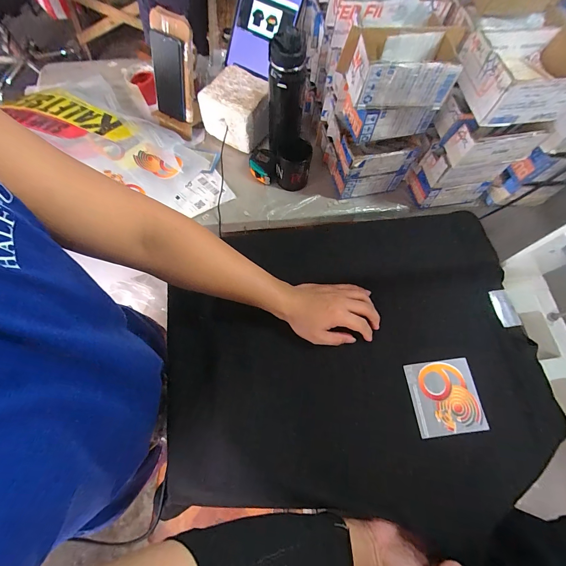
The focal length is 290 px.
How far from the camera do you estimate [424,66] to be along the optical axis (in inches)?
17.95

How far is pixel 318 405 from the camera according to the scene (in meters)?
0.475

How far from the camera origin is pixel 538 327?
2.105ft

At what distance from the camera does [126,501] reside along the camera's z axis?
49.4 cm

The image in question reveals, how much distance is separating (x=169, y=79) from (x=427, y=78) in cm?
59.0

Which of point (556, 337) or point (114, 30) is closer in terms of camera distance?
point (556, 337)

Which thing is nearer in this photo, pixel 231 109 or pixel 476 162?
pixel 476 162

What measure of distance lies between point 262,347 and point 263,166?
0.469m

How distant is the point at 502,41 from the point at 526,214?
48.0cm

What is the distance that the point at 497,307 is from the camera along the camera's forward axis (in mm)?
529

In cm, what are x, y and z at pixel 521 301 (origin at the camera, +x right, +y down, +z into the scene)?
(53.3, 4.1, 65.4)

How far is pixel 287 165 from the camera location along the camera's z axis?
702 mm

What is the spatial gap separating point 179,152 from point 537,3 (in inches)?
30.35

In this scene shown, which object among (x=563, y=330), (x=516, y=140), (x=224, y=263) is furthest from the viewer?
(x=563, y=330)

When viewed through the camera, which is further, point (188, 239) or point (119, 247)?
point (188, 239)

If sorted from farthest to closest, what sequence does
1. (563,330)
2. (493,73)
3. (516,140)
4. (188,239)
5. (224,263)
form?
(563,330), (516,140), (493,73), (224,263), (188,239)

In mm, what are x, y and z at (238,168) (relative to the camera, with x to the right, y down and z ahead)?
(-118, -303, 775)

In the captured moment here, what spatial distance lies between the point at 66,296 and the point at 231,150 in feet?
2.194

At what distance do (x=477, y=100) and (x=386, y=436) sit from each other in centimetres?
59.3

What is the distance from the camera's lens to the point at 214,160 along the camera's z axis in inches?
31.07

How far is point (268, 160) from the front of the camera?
0.717 metres

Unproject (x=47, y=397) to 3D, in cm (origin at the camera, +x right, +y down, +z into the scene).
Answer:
(-17.9, 8.7, 22.3)

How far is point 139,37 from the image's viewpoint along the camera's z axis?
6.526 feet
